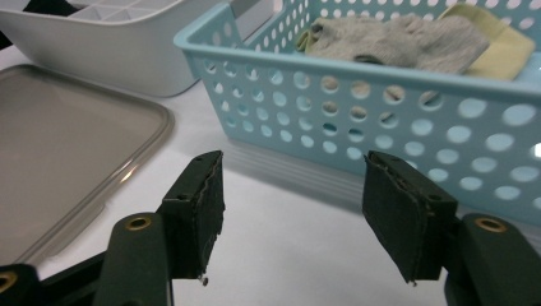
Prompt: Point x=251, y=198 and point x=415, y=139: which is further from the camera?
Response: point x=251, y=198

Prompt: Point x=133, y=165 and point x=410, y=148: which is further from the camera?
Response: point x=133, y=165

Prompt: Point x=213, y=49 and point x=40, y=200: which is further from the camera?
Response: point x=40, y=200

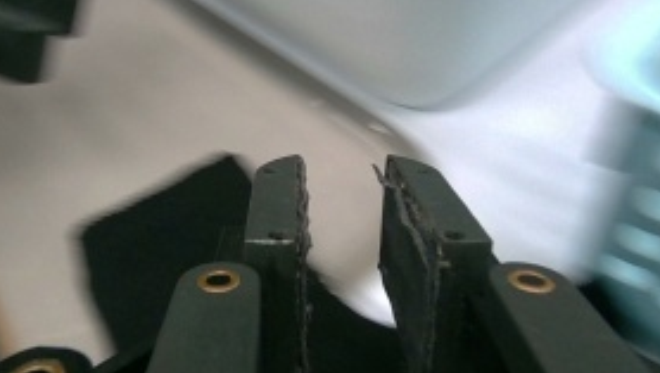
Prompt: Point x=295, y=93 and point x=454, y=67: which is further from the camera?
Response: point x=295, y=93

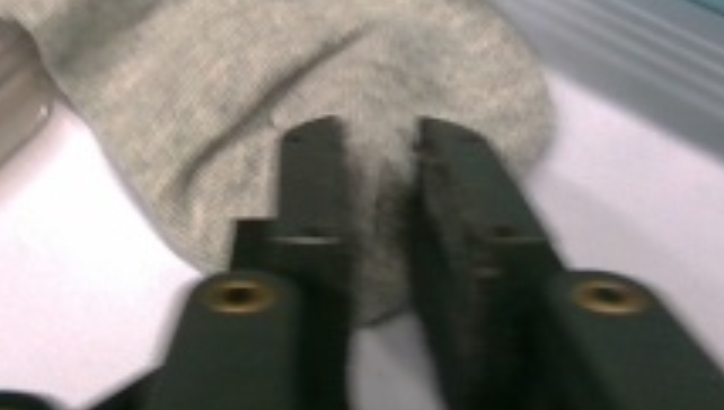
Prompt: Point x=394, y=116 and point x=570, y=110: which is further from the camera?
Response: point x=570, y=110

